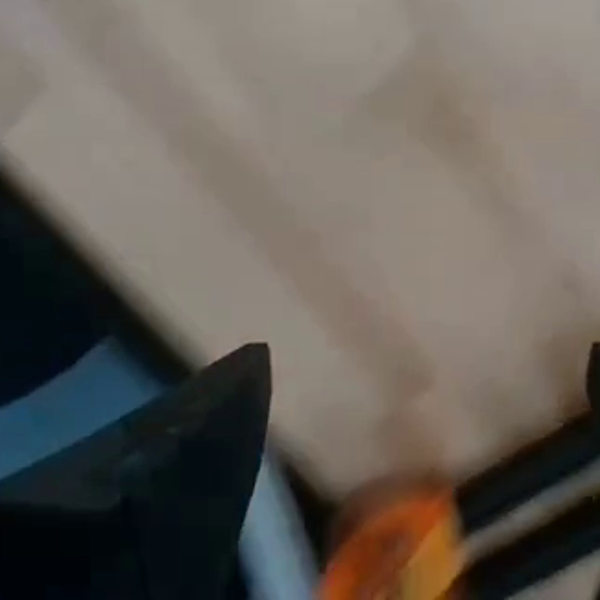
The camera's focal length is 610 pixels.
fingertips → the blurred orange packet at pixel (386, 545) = 0.24m.
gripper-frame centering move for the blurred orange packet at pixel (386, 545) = Left 0.01m, then down 0.19m.
